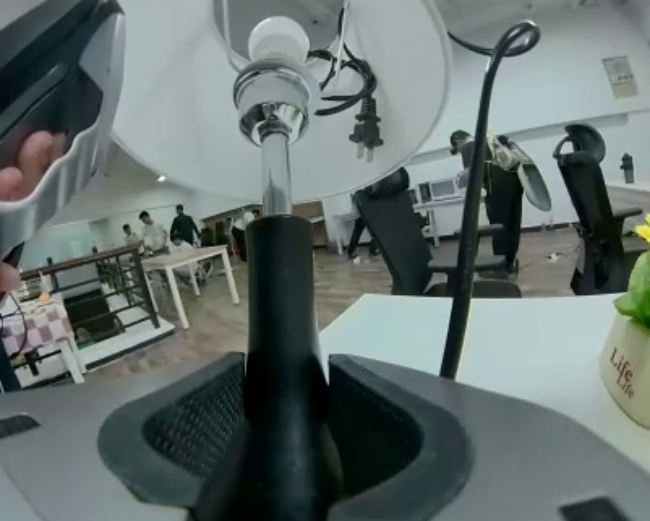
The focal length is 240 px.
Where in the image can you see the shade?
[162,39]

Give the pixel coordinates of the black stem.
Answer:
(281, 314)

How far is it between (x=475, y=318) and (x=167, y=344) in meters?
2.556

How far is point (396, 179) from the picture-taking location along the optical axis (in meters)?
1.112

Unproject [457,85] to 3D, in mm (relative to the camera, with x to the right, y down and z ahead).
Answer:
(2014, -2447, 2903)

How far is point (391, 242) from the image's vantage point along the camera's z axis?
1.021 metres

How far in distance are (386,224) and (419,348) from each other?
748mm

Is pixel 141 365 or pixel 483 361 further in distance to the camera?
pixel 141 365

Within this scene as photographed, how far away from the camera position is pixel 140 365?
1.713m

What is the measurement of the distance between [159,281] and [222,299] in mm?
1411

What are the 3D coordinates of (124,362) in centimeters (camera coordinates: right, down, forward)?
(-181.2, 100.5, 175.8)

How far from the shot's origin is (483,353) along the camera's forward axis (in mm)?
311

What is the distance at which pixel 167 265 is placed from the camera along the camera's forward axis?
224.1cm

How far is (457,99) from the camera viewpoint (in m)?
2.994

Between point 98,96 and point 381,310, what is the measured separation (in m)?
0.517

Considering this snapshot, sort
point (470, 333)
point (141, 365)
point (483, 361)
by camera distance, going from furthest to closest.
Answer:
point (141, 365)
point (470, 333)
point (483, 361)

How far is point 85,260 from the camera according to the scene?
175.1 centimetres

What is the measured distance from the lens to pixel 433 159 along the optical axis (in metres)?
3.535
